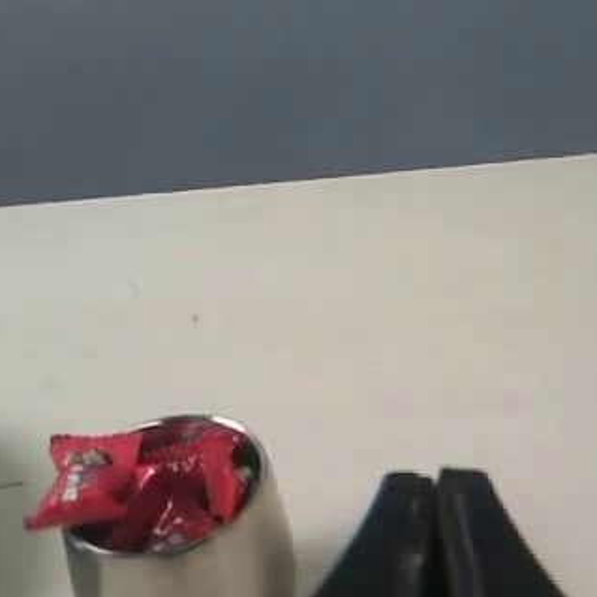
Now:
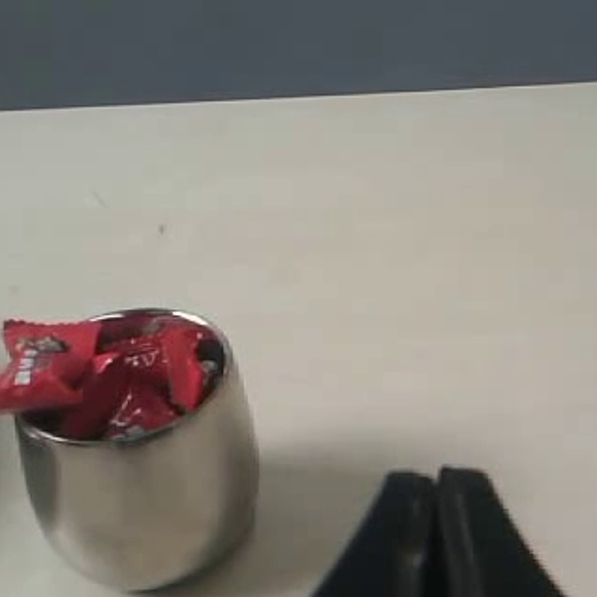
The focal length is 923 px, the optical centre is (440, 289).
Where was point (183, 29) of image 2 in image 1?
[210, 113]
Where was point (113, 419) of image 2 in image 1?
[155, 528]
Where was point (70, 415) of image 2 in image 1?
[115, 528]
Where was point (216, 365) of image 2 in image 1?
[252, 471]
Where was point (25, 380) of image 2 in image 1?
[72, 495]
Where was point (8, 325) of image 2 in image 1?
[55, 440]
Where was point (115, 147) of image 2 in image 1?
[148, 237]
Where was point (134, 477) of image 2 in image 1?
[175, 585]
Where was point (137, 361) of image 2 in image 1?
[177, 466]
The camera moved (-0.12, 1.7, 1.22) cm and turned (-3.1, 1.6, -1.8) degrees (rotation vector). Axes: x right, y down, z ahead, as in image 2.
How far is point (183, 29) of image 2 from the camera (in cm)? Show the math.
Match in image 1: (210, 113)
Lens distortion: small
Without the rotation = (210, 113) rotated by (3.1, -1.6, 1.8) degrees = (186, 51)
Shift in y = 51 − 29 = 22 px
Pixels from centre = 51 − 289 = -238 px
Depth = (focal length × move down − pixels from centre × move ahead) ÷ shift = (923 × 1.7 − (-238) × 1.22) ÷ 22 = (1569.1 − (-290.36)) ÷ 22 = 1859.46 ÷ 22 = 84.5 cm
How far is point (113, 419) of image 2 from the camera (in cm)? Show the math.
Match in image 1: (155, 528)
Lens distortion: small
Without the rotation = (155, 528) rotated by (3.1, -1.6, 1.8) degrees = (124, 468)
Shift in y = 468 − 419 = 49 px
Pixels from centre = 468 − 289 = 179 px
Depth = (focal length × move down − pixels from centre × move ahead) ÷ shift = (923 × 1.7 − 179 × 1.22) ÷ 49 = (1569.1 − 218.38) ÷ 49 = 1350.72 ÷ 49 = 27.6 cm
